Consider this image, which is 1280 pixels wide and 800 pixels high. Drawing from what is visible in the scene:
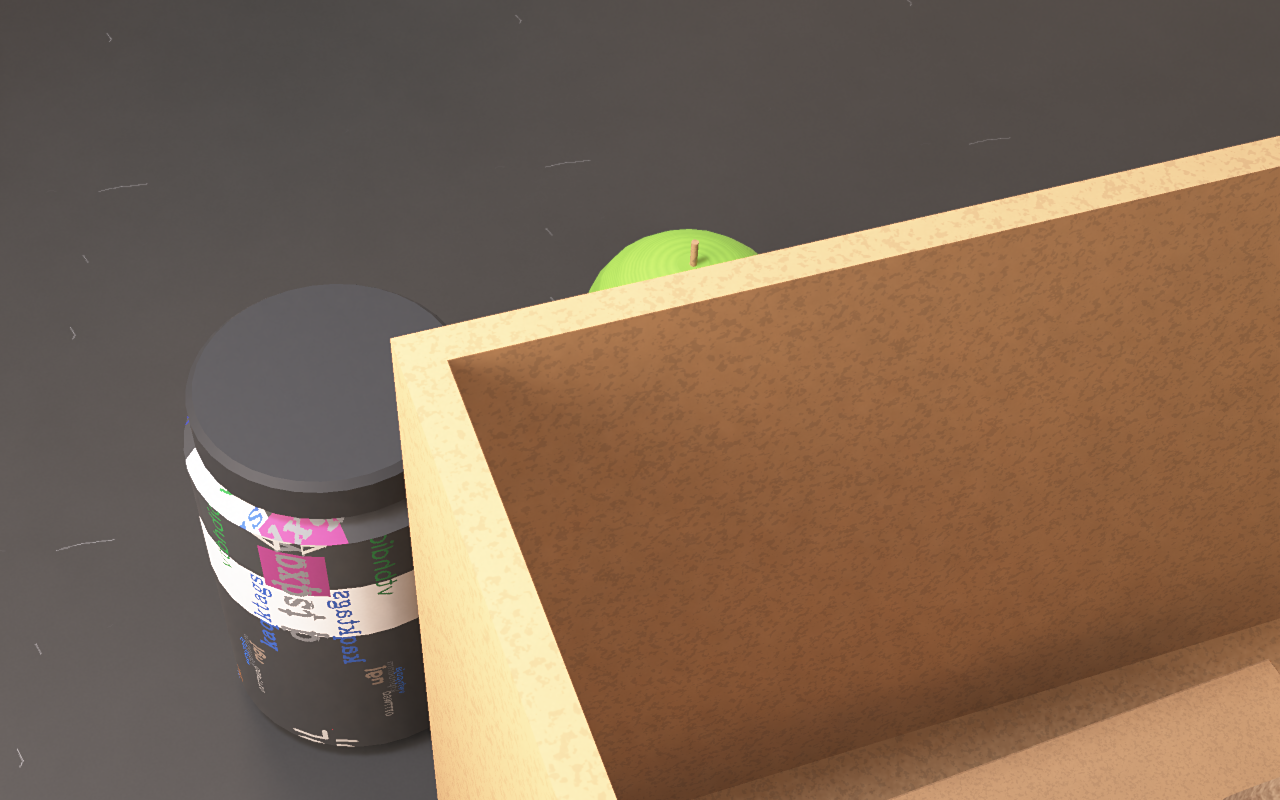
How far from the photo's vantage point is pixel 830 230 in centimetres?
70.5

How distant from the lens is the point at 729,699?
0.494m

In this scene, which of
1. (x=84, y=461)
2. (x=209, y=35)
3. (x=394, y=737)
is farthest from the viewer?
(x=209, y=35)

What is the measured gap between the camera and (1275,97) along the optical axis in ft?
2.531

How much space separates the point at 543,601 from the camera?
1.399 ft

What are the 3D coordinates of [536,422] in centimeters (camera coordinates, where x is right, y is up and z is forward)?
(-2.2, -0.5, 37.6)

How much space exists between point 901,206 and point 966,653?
0.809 feet

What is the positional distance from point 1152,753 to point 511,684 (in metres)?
0.281

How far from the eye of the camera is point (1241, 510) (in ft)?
1.697

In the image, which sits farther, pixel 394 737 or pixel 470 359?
pixel 394 737

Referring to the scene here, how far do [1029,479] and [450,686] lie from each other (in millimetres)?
165

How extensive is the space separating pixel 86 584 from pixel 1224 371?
36.2 cm

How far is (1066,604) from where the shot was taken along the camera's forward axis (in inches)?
20.57

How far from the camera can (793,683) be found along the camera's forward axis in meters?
0.500

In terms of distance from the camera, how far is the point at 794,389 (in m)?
0.399

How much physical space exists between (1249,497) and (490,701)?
272mm

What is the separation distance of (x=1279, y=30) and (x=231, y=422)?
0.555m

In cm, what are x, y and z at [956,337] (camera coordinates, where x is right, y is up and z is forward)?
(7.3, 1.4, 40.6)

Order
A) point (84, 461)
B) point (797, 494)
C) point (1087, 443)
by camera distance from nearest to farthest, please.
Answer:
point (797, 494) < point (1087, 443) < point (84, 461)

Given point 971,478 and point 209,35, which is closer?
point 971,478

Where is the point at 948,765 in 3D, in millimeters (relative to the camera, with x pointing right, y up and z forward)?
(95, -113, 542)

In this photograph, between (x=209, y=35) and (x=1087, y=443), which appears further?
(x=209, y=35)

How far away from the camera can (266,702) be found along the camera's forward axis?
534 mm
